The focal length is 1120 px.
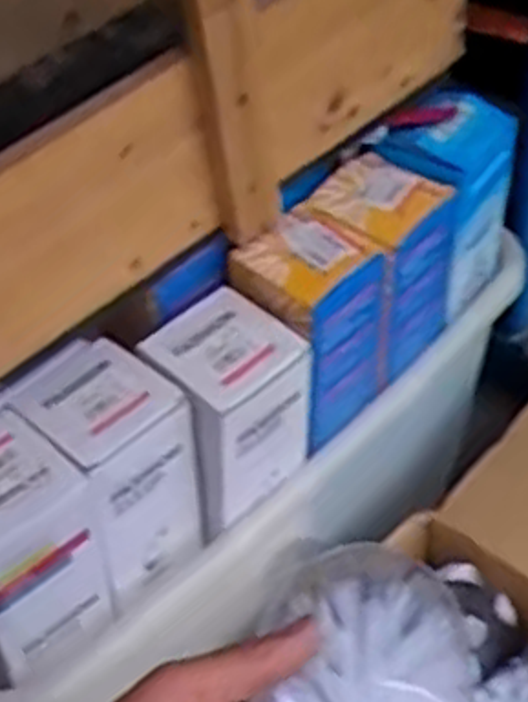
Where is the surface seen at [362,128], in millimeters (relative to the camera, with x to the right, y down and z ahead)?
(68, -153, 767)

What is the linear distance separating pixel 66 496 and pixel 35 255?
0.452ft

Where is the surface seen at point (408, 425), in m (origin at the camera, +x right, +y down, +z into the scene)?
(0.111, 0.057, 0.866)

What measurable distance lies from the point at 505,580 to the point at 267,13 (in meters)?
0.464

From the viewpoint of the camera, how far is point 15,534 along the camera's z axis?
61.5 cm

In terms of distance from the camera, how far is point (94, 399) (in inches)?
26.46

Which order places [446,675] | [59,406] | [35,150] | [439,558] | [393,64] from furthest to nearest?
[439,558] > [393,64] > [59,406] > [35,150] > [446,675]

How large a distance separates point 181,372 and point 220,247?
3.63 inches

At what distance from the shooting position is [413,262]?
75.9cm

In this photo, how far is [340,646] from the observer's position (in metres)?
0.411

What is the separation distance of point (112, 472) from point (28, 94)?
399mm

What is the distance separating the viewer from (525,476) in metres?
0.869

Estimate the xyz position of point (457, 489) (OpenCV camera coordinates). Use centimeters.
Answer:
(15.0, 10.7, 87.3)

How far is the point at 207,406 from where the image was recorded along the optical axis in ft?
2.237

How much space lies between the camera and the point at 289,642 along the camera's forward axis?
1.342 feet

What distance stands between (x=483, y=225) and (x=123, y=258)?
1.004 ft

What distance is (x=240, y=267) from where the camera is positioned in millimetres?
717

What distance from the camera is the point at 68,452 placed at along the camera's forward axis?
643 mm

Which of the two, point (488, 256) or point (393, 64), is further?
point (488, 256)

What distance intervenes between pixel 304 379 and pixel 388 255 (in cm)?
9.8

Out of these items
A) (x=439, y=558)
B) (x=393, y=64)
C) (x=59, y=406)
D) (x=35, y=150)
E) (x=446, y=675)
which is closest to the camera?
(x=446, y=675)

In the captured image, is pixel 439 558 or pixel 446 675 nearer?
pixel 446 675

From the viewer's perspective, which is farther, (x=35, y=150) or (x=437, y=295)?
(x=437, y=295)
